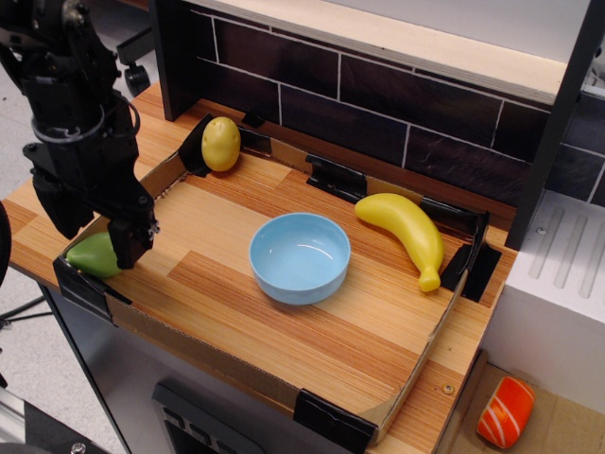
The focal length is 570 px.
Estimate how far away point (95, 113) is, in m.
0.33
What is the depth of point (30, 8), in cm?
25.0
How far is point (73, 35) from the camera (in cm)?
27.2
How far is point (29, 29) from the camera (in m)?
0.25
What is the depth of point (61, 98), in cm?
30.3
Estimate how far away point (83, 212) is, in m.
0.42
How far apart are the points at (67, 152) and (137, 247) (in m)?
0.09
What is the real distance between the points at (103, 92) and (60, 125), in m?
0.03
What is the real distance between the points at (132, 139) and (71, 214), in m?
0.08
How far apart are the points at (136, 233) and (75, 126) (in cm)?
8.2
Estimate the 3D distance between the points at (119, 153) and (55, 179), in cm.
5.6
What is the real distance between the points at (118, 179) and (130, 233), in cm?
3.5
